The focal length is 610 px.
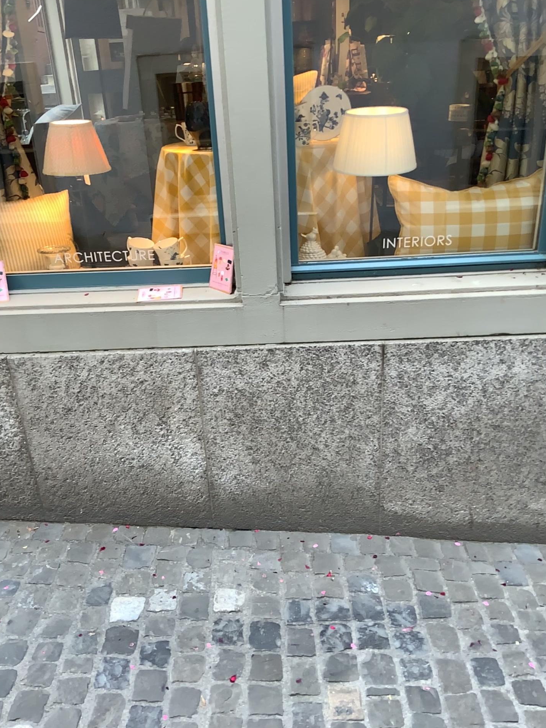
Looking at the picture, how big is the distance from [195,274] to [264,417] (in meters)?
0.55

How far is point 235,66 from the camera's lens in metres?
1.66

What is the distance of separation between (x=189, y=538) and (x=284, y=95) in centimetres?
153

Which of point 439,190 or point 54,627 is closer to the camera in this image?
point 54,627

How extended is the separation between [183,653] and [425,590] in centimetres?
82

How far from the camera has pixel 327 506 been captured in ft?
7.38

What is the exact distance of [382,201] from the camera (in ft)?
8.05

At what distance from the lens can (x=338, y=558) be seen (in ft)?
7.11

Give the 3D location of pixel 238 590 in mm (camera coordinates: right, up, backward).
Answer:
(-114, -745, -2021)

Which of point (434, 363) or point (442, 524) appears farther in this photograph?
point (442, 524)

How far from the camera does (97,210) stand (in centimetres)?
358

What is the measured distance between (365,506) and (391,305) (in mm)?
770

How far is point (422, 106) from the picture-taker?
2.92m

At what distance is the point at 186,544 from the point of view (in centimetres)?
220

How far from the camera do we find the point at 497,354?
2.00 metres

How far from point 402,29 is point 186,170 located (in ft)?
4.99

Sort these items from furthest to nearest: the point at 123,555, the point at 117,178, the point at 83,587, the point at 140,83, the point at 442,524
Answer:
the point at 117,178
the point at 140,83
the point at 442,524
the point at 123,555
the point at 83,587

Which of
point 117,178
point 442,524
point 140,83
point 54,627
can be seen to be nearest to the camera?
point 54,627

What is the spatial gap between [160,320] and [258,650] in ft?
3.45

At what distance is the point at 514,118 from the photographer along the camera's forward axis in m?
2.07

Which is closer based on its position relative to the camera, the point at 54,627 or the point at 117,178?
the point at 54,627

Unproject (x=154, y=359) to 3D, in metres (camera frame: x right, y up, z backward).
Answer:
(-0.39, 0.01, -2.03)

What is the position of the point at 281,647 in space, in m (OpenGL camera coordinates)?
(0.03, -0.84, -1.82)
